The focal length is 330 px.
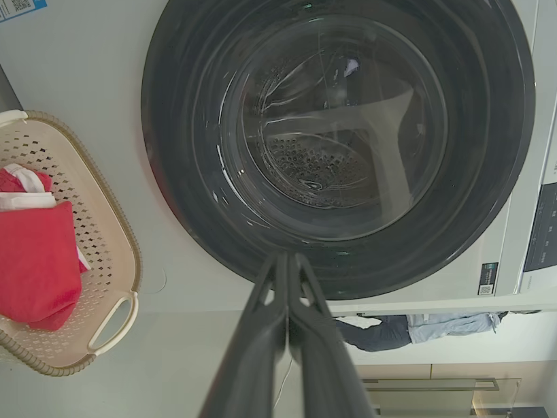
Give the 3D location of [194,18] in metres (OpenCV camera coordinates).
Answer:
(-0.073, -0.167, 0.293)

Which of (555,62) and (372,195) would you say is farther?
(372,195)

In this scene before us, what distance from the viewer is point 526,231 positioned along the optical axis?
37.5 centimetres

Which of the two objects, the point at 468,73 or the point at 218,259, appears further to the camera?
the point at 218,259

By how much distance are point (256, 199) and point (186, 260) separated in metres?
0.131

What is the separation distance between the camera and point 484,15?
264mm

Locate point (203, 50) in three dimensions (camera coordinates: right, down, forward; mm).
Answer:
(-70, -146, 310)

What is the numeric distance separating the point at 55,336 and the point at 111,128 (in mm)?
251

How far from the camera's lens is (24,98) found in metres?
0.344

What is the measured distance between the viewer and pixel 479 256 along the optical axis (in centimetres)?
39.8

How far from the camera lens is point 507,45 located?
0.272 meters

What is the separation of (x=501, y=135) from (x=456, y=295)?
0.225 meters

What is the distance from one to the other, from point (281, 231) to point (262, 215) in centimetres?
3.1

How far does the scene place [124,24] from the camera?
304 millimetres

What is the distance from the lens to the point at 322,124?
365 millimetres

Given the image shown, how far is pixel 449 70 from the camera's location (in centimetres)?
30.3

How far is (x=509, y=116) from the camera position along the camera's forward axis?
300 mm

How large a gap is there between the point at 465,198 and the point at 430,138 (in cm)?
7.4

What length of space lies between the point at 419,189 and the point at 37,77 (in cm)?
41.6

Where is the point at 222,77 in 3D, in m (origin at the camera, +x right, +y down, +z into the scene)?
(-0.055, -0.130, 0.331)
